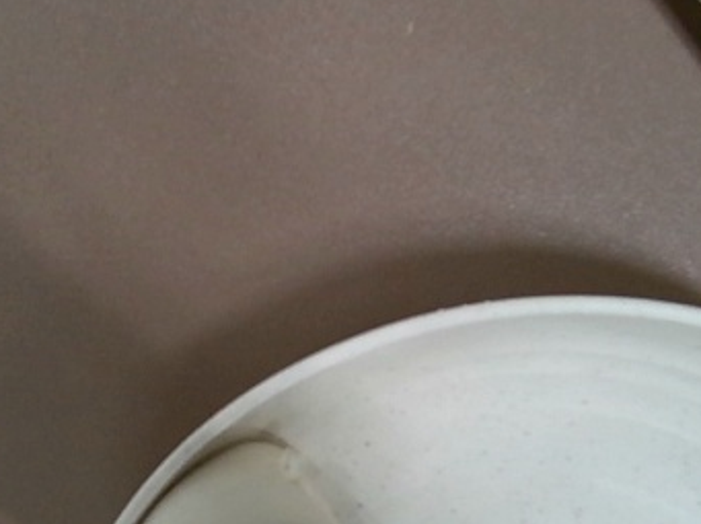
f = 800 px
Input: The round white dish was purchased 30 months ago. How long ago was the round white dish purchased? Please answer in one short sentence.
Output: The round white dish was purchased 30 months ago.
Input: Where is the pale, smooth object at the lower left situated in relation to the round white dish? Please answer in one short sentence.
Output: The pale, smooth object is in the round white dish, beside its rim.
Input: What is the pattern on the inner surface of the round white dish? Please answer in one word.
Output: Speckled
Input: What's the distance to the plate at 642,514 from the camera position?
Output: 16.1 centimetres or so.
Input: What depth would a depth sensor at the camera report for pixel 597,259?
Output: About 16.2 centimetres.
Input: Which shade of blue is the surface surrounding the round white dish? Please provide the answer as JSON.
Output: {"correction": "The surface is not blue.", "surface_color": "brown"}
